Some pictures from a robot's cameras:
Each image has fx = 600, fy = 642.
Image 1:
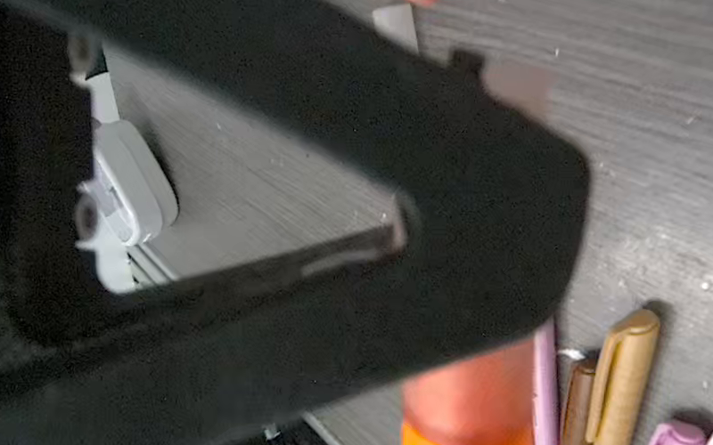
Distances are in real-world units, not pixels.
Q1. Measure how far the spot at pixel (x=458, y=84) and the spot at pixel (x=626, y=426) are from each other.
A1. I'd say 18.8 centimeters.

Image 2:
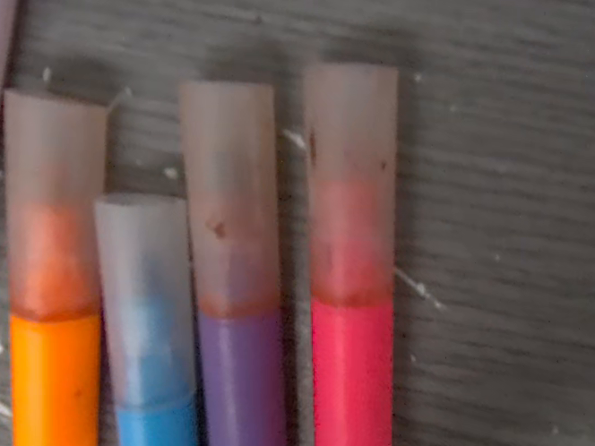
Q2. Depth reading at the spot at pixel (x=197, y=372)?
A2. I'd say 12.5 centimeters.

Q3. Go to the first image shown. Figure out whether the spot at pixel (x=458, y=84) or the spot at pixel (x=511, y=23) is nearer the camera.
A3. I'd say the spot at pixel (x=458, y=84).

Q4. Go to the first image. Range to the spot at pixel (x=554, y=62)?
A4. Somewhere near 19.6 centimeters.

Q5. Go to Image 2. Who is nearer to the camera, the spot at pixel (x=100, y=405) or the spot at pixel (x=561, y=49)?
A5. The spot at pixel (x=561, y=49), by the look of it.

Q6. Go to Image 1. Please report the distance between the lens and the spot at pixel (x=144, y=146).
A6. 54.8 centimeters from the camera.

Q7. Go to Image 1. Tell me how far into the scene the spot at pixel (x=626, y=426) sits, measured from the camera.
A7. Around 19.4 centimeters.

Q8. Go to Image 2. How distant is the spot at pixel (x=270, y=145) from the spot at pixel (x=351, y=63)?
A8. Straight line: 1.9 centimeters.

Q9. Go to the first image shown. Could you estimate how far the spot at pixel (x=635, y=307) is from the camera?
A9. Estimated at 19.2 centimeters.

